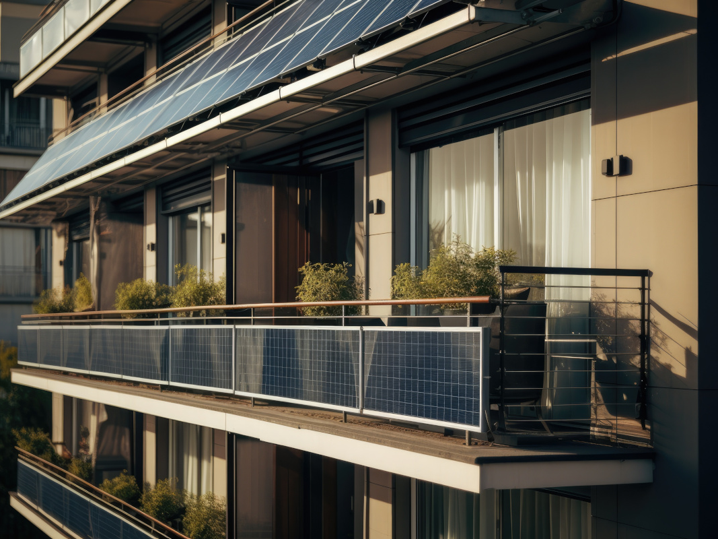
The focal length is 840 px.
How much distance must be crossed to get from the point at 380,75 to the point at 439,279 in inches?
102

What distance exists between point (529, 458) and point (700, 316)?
5.80 ft

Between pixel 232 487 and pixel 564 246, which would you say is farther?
pixel 232 487

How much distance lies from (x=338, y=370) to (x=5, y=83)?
35.9 meters

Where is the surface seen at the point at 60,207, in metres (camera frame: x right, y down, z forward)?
(-7.54, -1.58, 21.15)

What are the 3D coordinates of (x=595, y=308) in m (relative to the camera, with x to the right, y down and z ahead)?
(2.10, 0.34, 7.39)

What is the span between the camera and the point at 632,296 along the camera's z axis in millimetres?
7091

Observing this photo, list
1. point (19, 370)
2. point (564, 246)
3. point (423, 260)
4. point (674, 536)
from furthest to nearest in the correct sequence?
point (19, 370) > point (423, 260) > point (564, 246) > point (674, 536)

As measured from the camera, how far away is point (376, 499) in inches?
411

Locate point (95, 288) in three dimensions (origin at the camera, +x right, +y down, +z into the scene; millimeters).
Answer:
(-5975, 436, 18976)

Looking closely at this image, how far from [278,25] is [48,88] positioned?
549 inches

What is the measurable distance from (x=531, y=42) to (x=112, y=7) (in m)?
11.5

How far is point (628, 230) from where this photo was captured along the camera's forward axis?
283 inches

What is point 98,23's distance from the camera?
685 inches

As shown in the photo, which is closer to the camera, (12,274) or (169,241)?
(169,241)

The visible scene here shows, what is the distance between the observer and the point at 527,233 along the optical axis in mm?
8740

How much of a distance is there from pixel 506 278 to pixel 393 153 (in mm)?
2741

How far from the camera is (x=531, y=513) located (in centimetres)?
815

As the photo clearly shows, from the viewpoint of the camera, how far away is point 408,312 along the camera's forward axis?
10.2 meters

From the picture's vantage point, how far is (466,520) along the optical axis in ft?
29.7

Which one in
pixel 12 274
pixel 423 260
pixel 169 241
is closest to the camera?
pixel 423 260

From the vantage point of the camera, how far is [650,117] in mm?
7017
